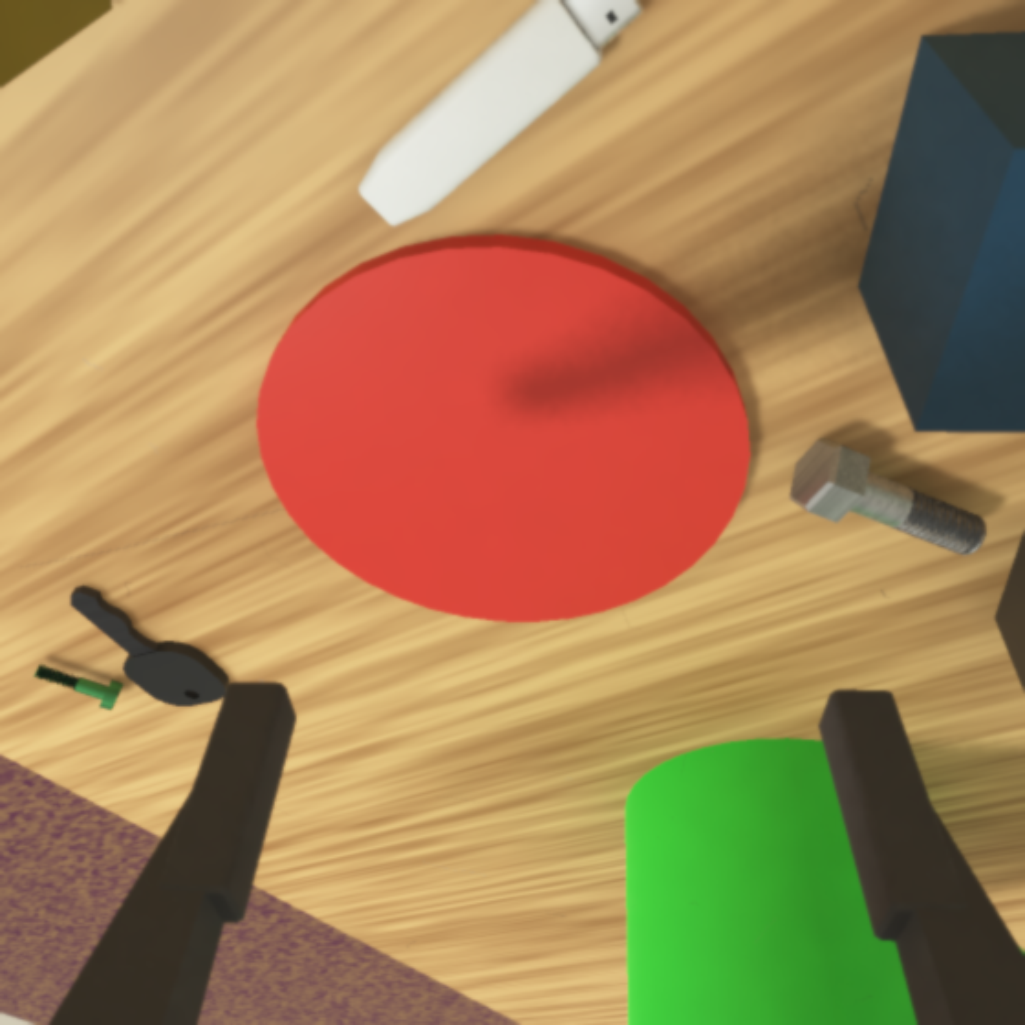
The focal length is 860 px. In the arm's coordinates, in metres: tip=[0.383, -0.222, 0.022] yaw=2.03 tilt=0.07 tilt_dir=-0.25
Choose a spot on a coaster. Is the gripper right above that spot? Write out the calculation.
Coaster: pixel (504, 429)
Going straight down, the gripper lands at: (567, 438)
Gap right in the image ≈ -0.012 m
Gap up in the image ≈ 0.001 m
Image right, in the arm's axes = (cos(yaw), sin(yaw)) = (cos(2.03), sin(2.03)) = (-0.443, 0.896)
Image up, in the arm's axes = (-sin(yaw), cos(yaw)) = (-0.896, -0.443)
Move = gap right × image right + gap up × image up = -0.012 × (-0.443, 0.896) + 0.001 × (-0.896, -0.443) = (0.004, -0.011) m
New position = tip + move = (0.383, -0.222) + (0.004, -0.011) = (0.387, -0.233) m
Length of the move = √(0.004² + (-0.011)²) = 0.012 m
Lined up (within 0.02 m)? 0.012 < 0.02, so yes
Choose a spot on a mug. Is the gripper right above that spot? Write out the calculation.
Mug: pixel (751, 895)
Going straight down, the gripper lands at: (567, 438)
Gap right in the image ≈ 0.045 m
Gap up in the image ≈ -0.106 m
Image right, in the arm's axes = (cos(yaw), sin(yaw)) = (cos(2.03), sin(2.03)) = (-0.443, 0.896)
Image up, in the arm's axes = (-sin(yaw), cos(yaw)) = (-0.896, -0.443)
Move = gap right × image right + gap up × image up = 0.045 × (-0.443, 0.896) + (-0.106) × (-0.896, -0.443) = (0.075, 0.087) m
New position = tip + move = (0.383, -0.222) + (0.075, 0.087) = (0.458, -0.135) m
Length of the move = √(0.075² + 0.087²) = 0.115 m
Lined up (within 0.02 m)? 0.115 ≥ 0.02, so no
